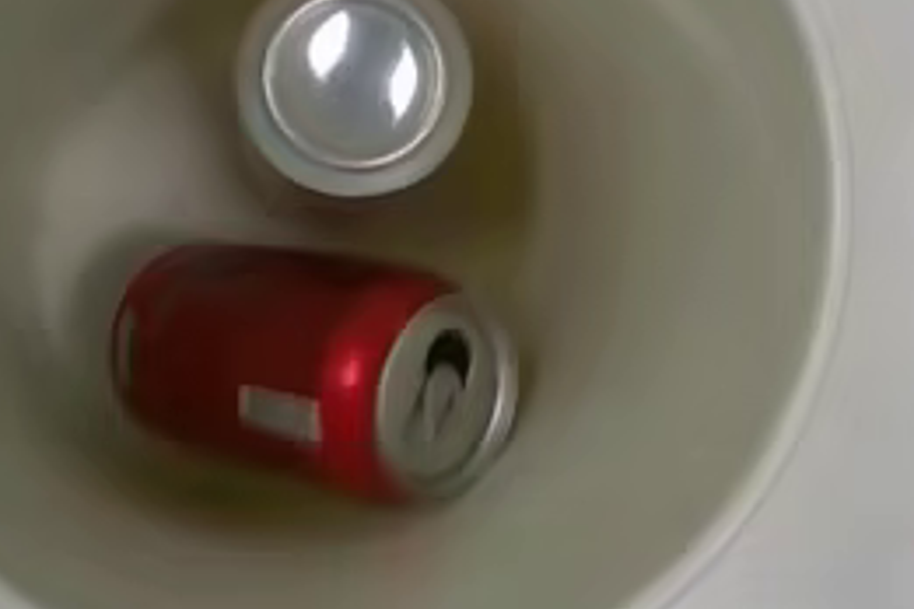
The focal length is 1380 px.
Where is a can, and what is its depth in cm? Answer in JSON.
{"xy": [376, 379], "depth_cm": 33.0}
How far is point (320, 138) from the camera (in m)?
0.36
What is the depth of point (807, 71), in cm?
29.2
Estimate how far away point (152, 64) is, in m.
0.40
